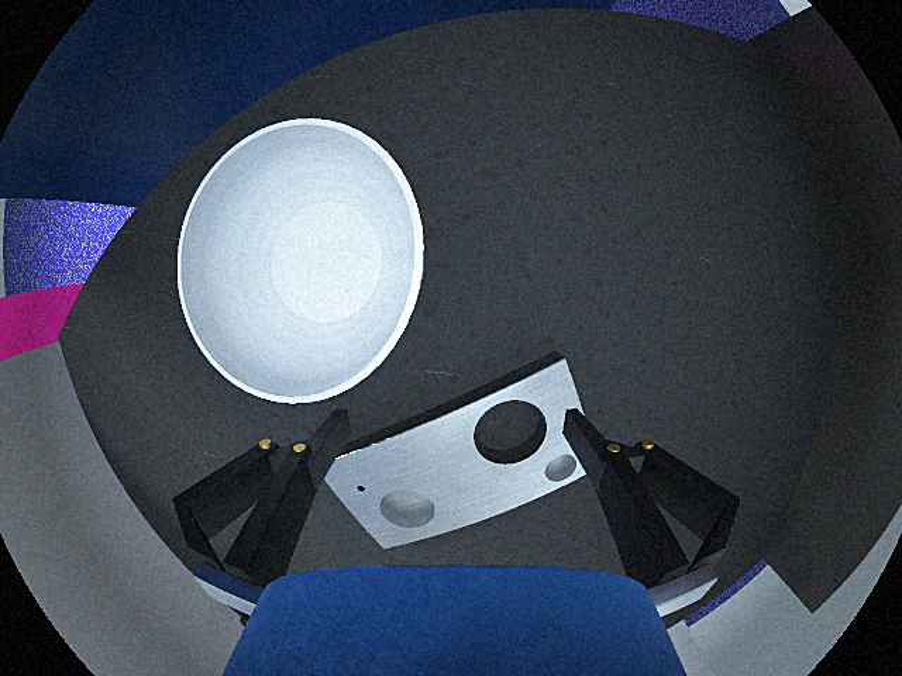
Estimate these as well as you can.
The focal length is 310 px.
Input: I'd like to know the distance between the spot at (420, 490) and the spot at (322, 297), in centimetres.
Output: About 12.7 centimeters.
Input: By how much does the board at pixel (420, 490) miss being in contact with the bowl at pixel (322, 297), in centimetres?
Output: About 5.0 centimeters.
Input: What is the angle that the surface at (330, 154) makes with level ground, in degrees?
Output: About 72 deg.
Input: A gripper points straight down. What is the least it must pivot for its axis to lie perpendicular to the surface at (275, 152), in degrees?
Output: About 81 deg.
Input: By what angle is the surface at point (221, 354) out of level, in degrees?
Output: About 87 deg.
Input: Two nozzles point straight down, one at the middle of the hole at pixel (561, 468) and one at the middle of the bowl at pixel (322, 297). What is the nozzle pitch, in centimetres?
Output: About 18.5 centimeters.
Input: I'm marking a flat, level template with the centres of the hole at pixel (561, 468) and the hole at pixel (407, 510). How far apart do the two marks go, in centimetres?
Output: About 10.1 centimeters.
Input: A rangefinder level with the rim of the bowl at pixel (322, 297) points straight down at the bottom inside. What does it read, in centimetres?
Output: About 5.2 centimeters.
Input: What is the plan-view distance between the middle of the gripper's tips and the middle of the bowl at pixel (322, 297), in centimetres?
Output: About 10.1 centimeters.
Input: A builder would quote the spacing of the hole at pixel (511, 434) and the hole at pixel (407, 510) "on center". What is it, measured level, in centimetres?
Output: About 8.5 centimeters.
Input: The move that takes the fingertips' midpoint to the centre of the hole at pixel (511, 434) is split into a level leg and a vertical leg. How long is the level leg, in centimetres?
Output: About 3.9 centimeters.
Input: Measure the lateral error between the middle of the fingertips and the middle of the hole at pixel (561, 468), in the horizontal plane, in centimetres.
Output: About 8.4 centimeters.
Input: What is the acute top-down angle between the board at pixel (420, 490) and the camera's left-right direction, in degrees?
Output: About 26 deg.
